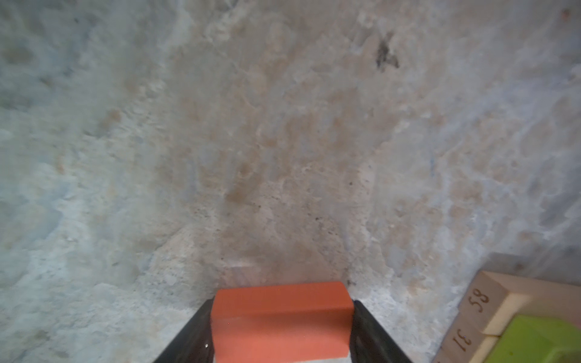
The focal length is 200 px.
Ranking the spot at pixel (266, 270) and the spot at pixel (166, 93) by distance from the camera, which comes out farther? spot at pixel (266, 270)
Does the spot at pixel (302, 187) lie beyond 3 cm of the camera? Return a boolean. True
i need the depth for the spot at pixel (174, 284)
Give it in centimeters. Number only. 9.3
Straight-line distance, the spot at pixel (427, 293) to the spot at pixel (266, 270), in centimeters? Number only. 8.6
